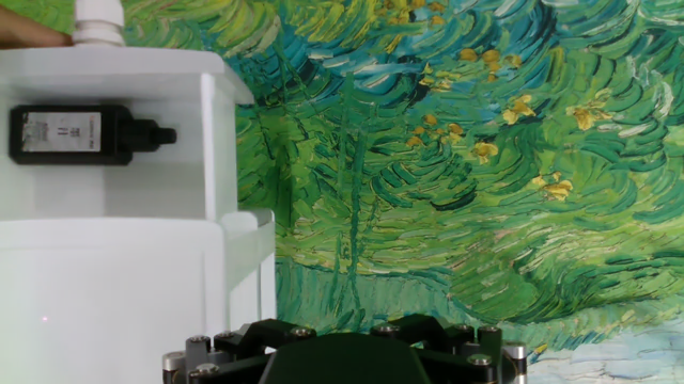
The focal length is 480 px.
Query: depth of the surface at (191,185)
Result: 34.5 cm
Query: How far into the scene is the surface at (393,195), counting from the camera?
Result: 43.0 cm
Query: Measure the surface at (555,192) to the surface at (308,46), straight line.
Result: 25.4 cm
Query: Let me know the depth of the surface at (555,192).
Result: 43.0 cm
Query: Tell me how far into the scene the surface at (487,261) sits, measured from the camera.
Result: 43.1 cm
